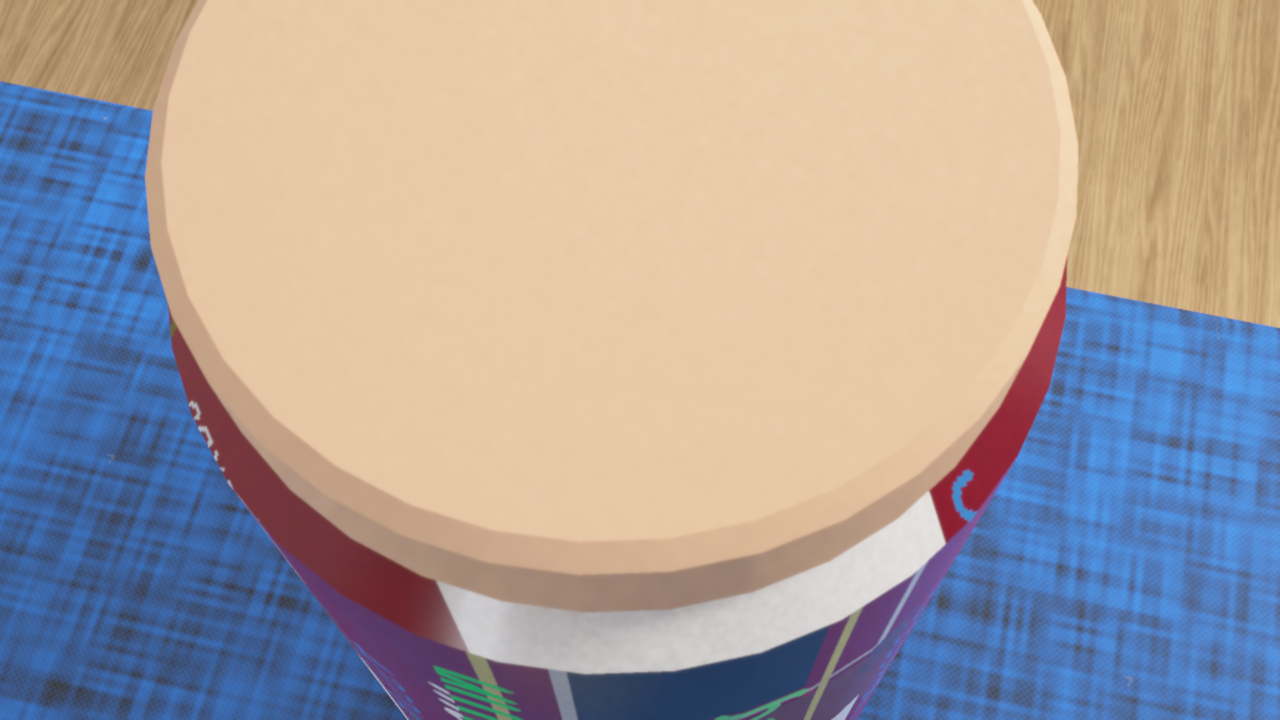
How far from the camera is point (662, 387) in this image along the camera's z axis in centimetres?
11.9

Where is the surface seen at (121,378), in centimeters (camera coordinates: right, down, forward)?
(-9.9, 0.4, 28.7)

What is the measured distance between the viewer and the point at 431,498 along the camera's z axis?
0.116 meters

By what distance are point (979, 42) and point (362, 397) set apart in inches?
2.45

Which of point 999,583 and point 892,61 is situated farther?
point 999,583

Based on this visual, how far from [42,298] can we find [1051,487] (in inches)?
7.76

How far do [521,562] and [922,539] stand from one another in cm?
3.9

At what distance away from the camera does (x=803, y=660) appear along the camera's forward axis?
0.142 metres

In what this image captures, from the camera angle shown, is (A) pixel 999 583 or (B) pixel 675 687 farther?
(A) pixel 999 583

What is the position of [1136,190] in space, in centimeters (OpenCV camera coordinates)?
(40.7, -13.9, 123.0)

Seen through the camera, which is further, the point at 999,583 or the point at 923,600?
the point at 999,583

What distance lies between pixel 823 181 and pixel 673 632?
4.1 cm

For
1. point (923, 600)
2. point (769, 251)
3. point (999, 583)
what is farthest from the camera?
point (999, 583)

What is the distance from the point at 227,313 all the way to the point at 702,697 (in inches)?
2.25

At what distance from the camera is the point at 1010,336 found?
0.398 feet

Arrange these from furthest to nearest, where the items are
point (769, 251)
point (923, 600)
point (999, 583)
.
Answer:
point (999, 583) > point (923, 600) > point (769, 251)

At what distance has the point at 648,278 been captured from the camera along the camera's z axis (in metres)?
0.123

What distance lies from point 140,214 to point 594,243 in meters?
0.203

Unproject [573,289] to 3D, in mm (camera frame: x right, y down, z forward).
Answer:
(-5, -6, 123)

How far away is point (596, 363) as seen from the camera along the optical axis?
0.395 feet

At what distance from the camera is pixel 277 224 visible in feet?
0.413

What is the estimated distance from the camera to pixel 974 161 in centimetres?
12.8

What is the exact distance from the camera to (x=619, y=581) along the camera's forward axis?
11.7 cm
